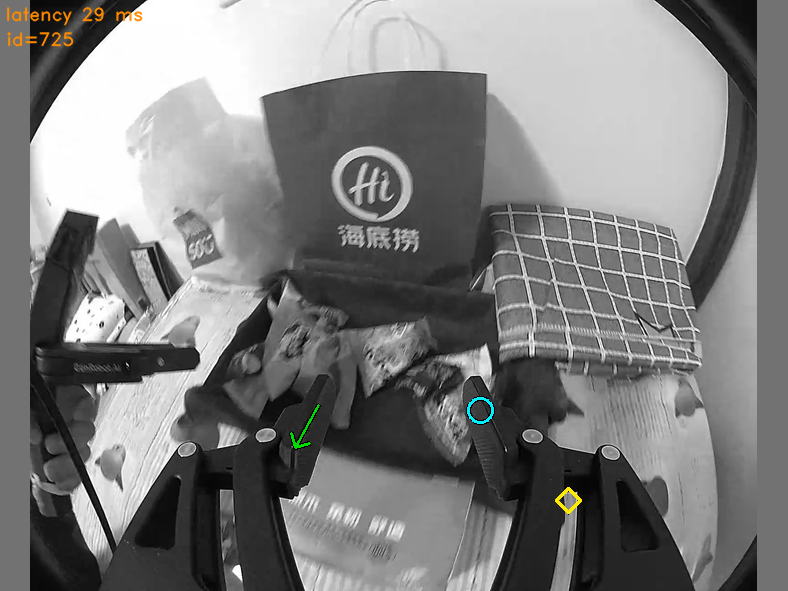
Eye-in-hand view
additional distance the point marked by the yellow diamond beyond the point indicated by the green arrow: 4.0 in.
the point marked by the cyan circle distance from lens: 3.7 in.
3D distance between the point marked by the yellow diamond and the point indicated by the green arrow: 9.7 in.
